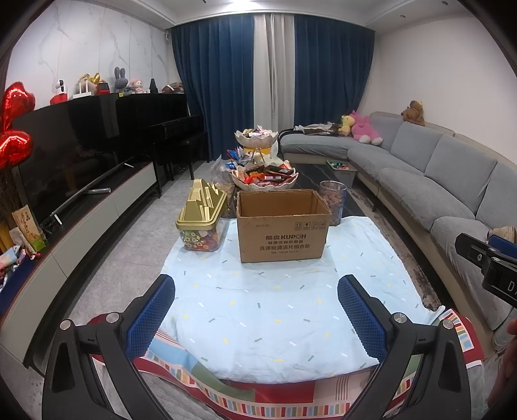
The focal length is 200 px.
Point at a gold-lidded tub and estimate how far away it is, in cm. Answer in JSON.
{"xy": [200, 223], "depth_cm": 53.9}
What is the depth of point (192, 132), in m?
2.279
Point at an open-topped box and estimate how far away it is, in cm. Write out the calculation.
Location: (281, 223)
Edges: (237, 227), (329, 222)
Size in the image = √((329 − 237)² + (227 − 222)²) = 92 px
Actual size ≈ 23.1 cm
Distance from the camera = focal length × actual size ÷ size in the image = 200 × 23.1 ÷ 92 = 50.2 cm
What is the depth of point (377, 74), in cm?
203.2
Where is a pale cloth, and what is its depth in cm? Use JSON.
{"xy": [258, 310], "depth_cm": 41.8}
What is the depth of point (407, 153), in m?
1.558
